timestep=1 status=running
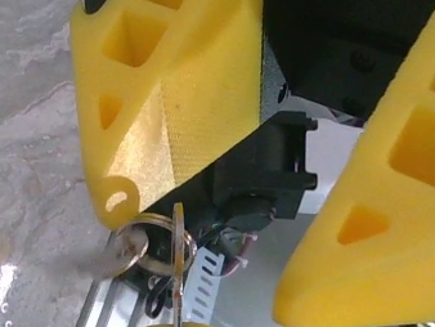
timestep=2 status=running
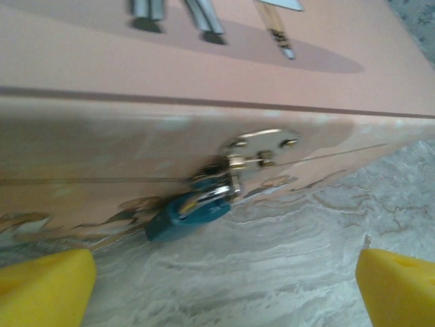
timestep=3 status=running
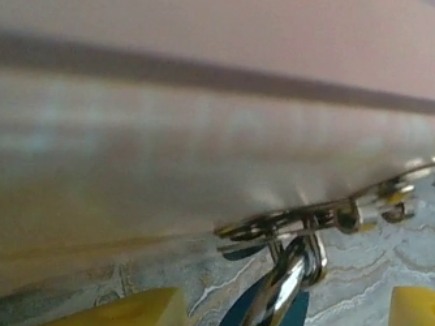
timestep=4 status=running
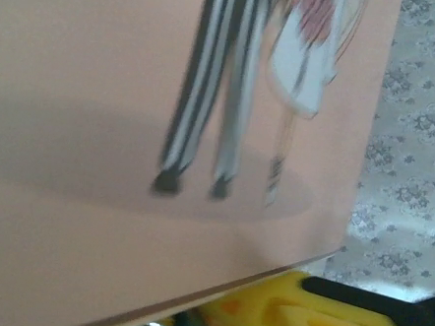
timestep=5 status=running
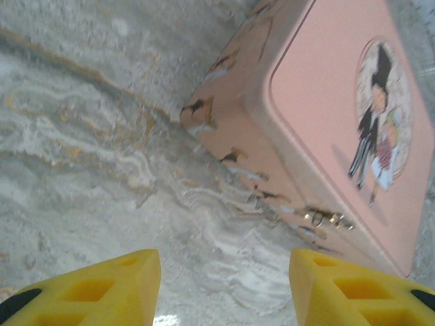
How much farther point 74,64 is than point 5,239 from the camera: 2.1 cm.
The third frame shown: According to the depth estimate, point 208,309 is 12.7 cm from the camera.
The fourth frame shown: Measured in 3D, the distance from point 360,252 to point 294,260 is 59.5 cm.
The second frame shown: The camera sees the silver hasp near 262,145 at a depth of 6.9 cm.
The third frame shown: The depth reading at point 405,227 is 20.6 cm.
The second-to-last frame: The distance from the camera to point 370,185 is 65.9 cm.
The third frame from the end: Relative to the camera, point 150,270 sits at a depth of 12.1 cm.
